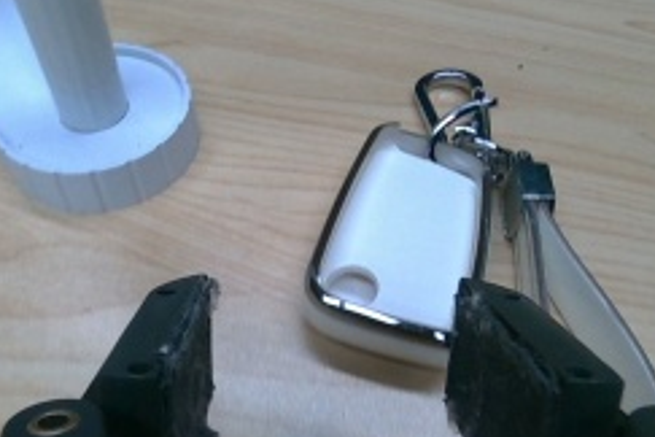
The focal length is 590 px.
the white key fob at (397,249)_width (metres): 0.040
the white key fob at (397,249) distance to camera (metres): 0.145
